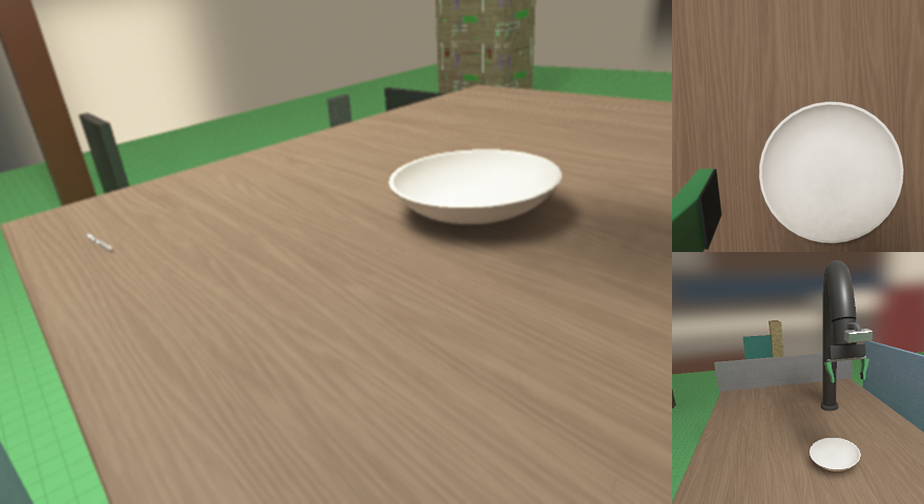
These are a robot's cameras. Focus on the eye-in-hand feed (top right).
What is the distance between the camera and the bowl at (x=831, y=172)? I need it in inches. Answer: Approximately 16.3 inches.
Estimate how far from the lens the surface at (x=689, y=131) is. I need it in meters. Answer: Approximately 0.418 meters.
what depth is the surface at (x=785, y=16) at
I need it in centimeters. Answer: Approximately 40.2 centimeters.
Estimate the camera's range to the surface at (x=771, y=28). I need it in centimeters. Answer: Approximately 40.3 centimeters.
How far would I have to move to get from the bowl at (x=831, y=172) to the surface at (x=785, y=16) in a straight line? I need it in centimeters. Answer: Approximately 19.9 centimeters.
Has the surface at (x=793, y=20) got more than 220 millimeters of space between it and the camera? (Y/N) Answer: Y.
